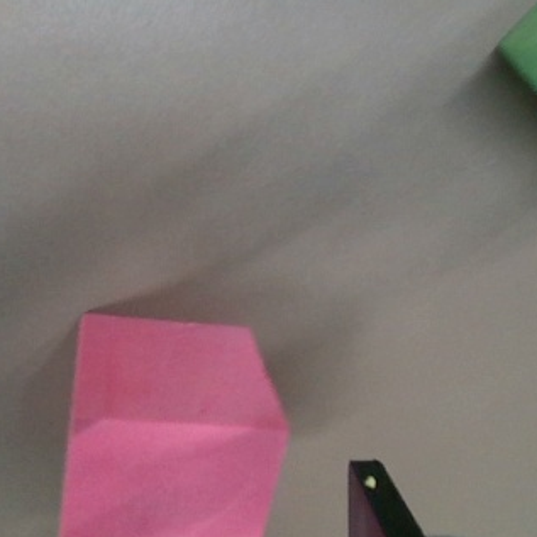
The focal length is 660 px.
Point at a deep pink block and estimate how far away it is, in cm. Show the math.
Pixel: (180, 432)
Endpoints: (69, 448), (278, 469)
Span in pixels = √((278 - 69)² + (469 - 448)²) = 210 px
True span ≈ 5.7 cm
Distance = focal length × true span / span in pixels = 660 × 5.7 / 210 = 17.9 cm
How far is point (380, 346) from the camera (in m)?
0.240
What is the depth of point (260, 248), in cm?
22.2
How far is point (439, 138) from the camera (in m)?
0.216
